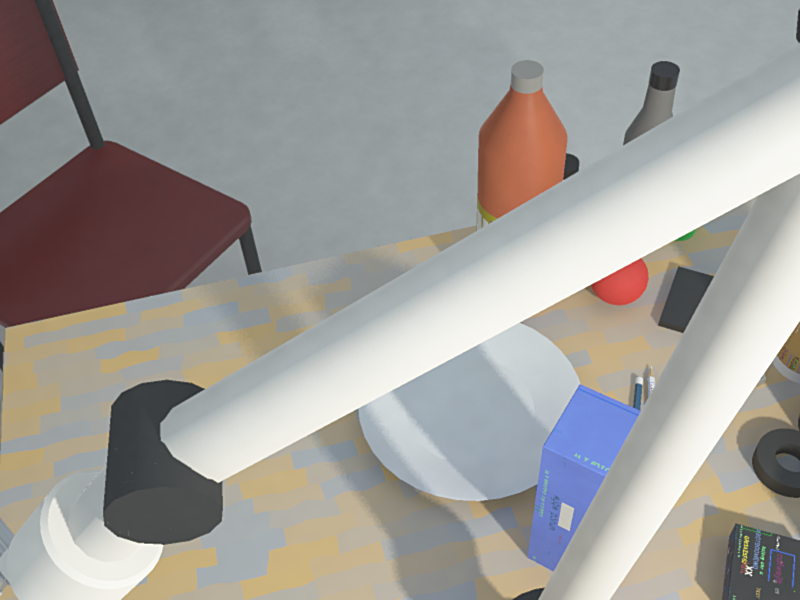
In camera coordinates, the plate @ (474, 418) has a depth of 95.8 cm.
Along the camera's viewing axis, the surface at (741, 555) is 82.0 cm out.
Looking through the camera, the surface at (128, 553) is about 47.1 cm away.
